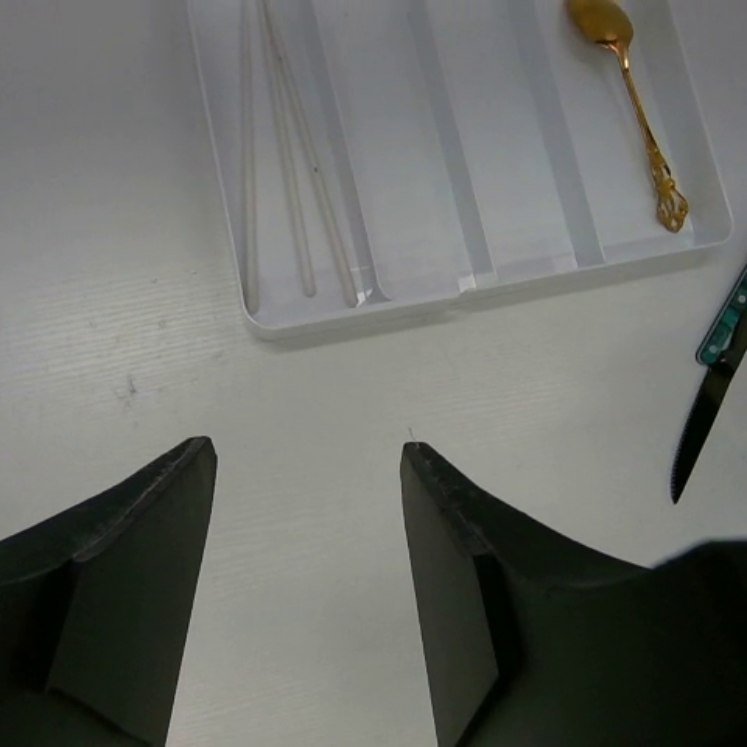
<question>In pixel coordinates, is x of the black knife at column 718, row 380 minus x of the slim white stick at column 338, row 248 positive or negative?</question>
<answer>positive</answer>
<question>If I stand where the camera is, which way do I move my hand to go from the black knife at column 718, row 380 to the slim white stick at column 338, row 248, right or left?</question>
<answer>left</answer>
